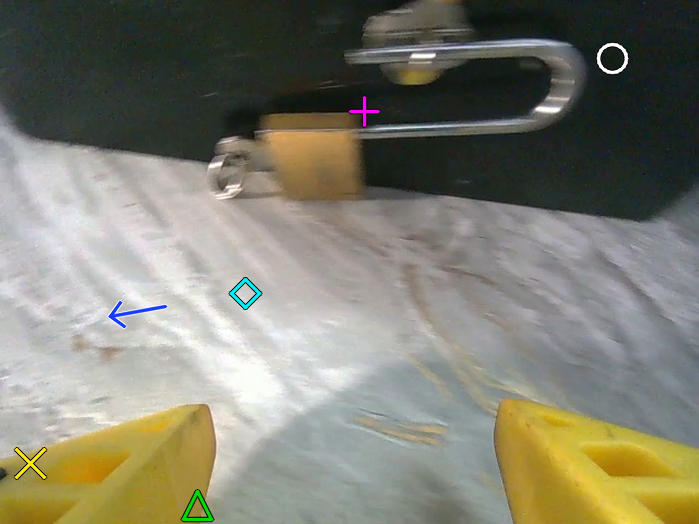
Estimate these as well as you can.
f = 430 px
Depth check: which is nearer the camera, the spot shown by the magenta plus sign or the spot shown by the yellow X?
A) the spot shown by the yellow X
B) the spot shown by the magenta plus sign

A)

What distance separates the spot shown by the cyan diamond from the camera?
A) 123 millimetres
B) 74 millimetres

A)

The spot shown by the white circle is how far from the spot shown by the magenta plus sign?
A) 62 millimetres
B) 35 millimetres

A)

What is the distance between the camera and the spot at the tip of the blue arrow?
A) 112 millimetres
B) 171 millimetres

A)

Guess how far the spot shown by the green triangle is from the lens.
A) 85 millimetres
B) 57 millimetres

A)

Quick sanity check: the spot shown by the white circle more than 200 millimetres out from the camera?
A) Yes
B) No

B)

